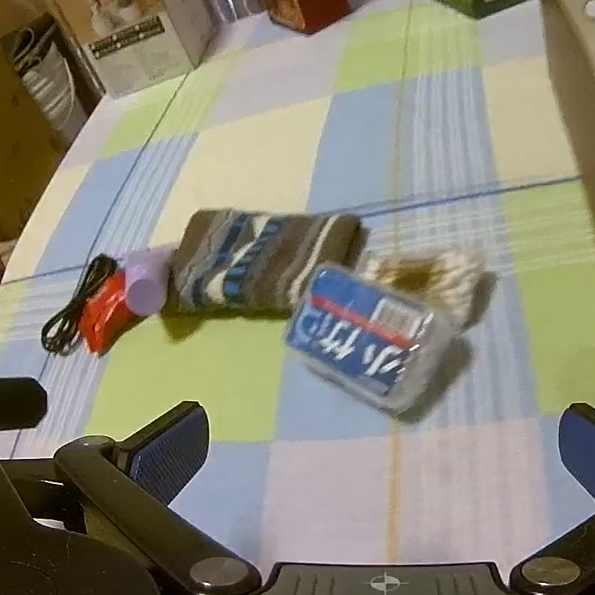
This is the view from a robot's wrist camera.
Question: Putting the purple tube at (144, 283) and the knitted pouch at (265, 261) in a lunchbox without changing their sideways order in the image, on which side does the purple tube at (144, 283) end up: right or left?
Answer: left

Question: To start with the rightmost of the two items in the image, which should the arm pick up, the purple tube at (144, 283) or the knitted pouch at (265, 261)?
Answer: the knitted pouch

